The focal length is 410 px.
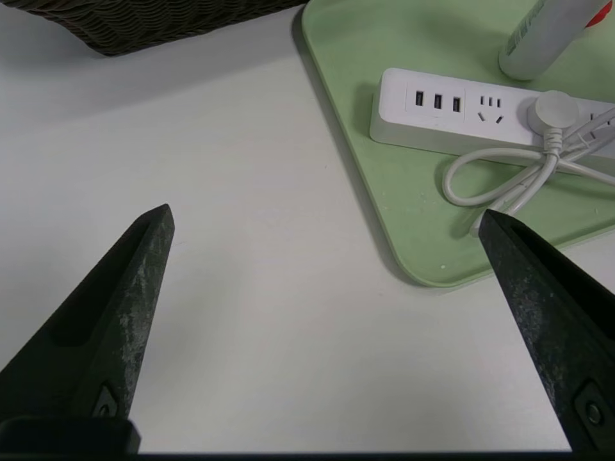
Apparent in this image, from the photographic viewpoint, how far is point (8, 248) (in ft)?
0.945

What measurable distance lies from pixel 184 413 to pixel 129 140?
0.677ft

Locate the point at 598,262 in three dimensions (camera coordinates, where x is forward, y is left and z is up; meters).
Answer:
(0.317, -0.220, -0.024)

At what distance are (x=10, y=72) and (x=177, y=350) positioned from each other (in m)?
0.267

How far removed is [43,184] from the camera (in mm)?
303

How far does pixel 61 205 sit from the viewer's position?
0.983 feet

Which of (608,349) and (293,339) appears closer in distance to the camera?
(608,349)

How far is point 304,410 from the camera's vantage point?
0.273 meters

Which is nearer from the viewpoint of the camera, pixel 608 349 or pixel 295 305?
pixel 608 349

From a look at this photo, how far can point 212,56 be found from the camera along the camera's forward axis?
0.346 m

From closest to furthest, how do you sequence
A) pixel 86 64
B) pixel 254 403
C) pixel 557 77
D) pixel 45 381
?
pixel 45 381
pixel 254 403
pixel 86 64
pixel 557 77

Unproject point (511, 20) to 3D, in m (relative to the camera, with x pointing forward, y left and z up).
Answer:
(0.376, -0.183, 0.189)

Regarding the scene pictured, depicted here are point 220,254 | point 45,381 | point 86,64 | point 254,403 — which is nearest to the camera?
point 45,381

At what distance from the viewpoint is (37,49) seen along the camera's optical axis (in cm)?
33.6

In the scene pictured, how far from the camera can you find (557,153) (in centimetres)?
28.8

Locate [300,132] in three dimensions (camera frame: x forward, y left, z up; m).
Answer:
(0.331, 0.006, 0.078)

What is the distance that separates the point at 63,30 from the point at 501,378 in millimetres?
442

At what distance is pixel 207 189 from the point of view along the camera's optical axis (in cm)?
31.1

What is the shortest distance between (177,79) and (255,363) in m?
0.235

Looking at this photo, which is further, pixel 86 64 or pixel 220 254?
pixel 86 64

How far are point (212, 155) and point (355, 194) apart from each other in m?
0.115

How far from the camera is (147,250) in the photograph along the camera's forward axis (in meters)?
0.100

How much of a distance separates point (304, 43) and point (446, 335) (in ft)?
0.864
